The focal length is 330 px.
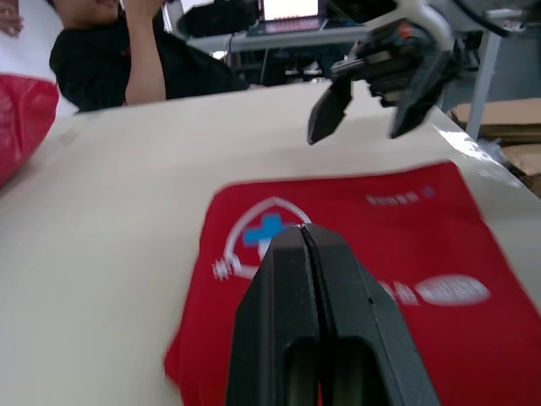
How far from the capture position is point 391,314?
0.063 m

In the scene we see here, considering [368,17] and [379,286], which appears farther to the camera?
[368,17]

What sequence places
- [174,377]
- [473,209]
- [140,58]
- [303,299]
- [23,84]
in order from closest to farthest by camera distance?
[303,299] < [174,377] < [473,209] < [23,84] < [140,58]

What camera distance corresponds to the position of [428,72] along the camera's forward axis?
0.735ft

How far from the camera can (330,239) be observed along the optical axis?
0.267 ft

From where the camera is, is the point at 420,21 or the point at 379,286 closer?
the point at 379,286

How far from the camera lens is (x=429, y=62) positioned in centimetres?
23.0

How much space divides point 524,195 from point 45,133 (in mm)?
569

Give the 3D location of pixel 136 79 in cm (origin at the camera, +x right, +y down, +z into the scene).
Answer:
(-33.9, -31.3, 81.9)

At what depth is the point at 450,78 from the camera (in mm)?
234

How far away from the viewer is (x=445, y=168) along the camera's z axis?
272 mm

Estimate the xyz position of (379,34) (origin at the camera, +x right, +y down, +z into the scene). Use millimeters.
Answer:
(84, -134, 259)

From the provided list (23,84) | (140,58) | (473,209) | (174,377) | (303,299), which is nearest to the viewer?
(303,299)

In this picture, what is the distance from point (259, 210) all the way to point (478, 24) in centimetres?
22.1

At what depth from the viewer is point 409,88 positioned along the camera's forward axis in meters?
0.229

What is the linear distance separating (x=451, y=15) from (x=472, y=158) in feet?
0.489

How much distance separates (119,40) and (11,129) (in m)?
0.537

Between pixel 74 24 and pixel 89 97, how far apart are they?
18.6 centimetres

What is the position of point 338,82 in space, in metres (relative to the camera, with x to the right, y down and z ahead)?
(0.057, -0.106, 0.286)

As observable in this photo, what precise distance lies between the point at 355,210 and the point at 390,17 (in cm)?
15.0

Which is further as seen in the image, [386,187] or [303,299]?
[386,187]

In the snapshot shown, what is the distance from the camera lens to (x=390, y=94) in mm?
285

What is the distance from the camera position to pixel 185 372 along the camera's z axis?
0.173 m
